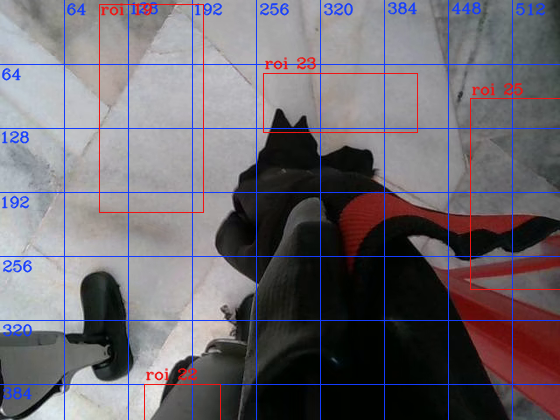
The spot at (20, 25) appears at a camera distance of 67 cm.
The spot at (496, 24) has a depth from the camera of 66 cm.
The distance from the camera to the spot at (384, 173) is 65 cm.
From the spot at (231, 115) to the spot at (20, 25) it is 44 cm.
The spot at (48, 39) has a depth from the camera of 67 cm.
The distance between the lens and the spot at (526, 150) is 65 cm.
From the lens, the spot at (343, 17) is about 66 cm away.
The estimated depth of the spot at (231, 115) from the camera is 66 cm.
